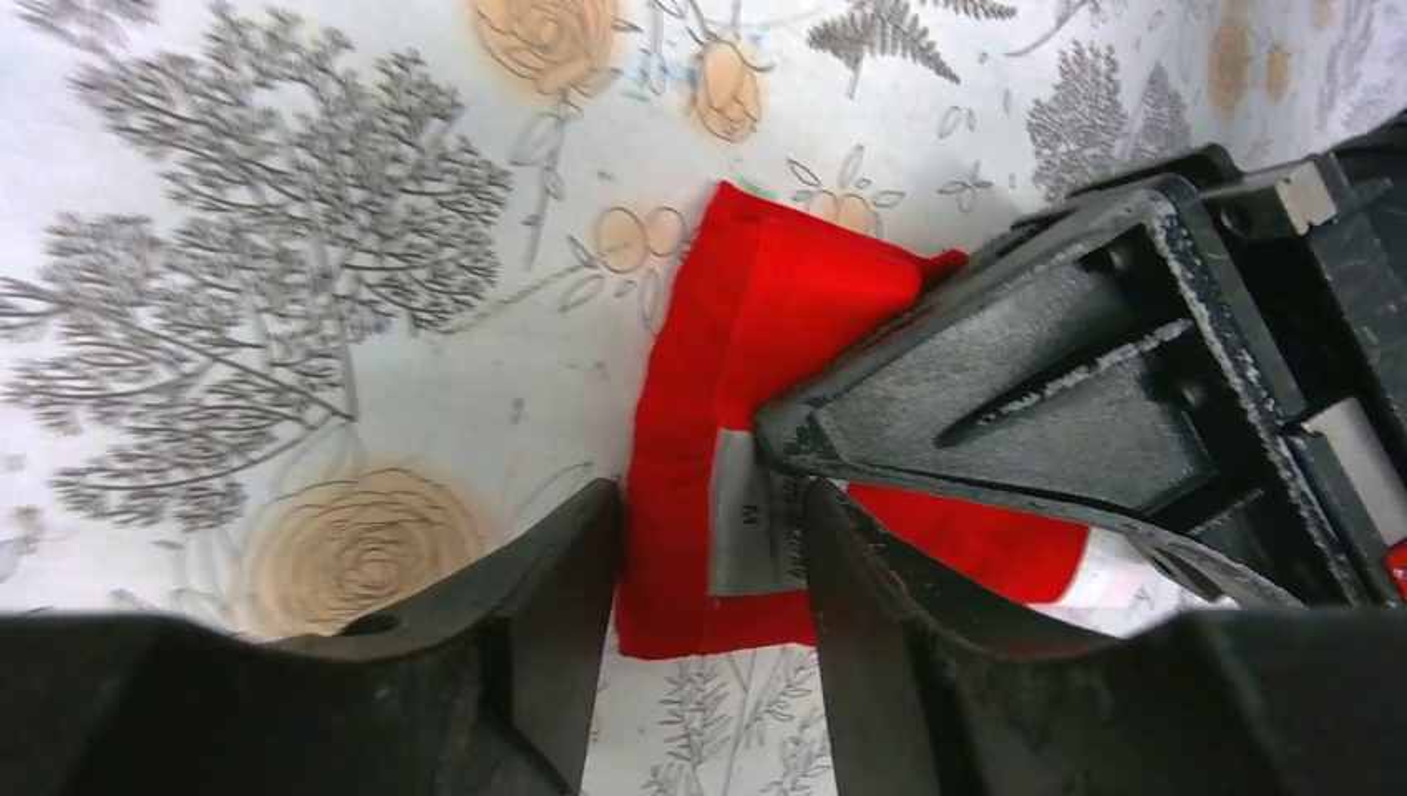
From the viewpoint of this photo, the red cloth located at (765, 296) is 0.139 m away.
